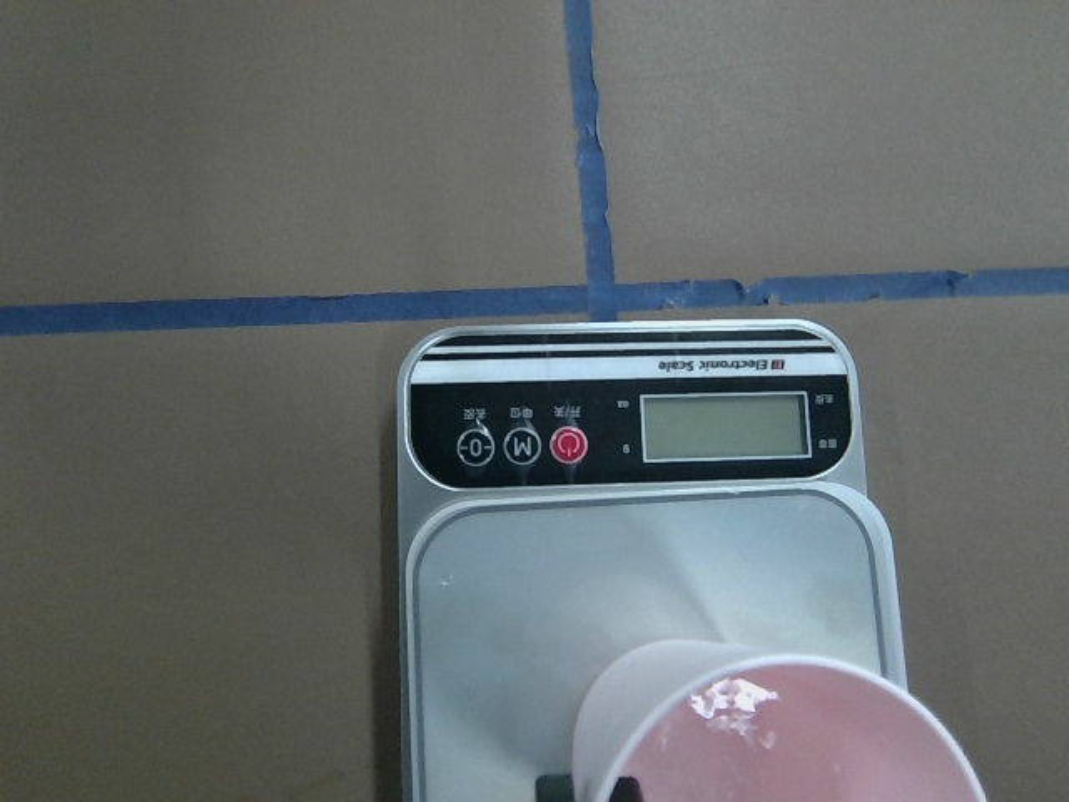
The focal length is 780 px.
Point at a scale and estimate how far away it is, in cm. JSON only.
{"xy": [618, 488], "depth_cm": 24.4}
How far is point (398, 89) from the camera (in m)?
0.276
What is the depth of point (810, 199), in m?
0.281
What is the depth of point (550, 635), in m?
0.225
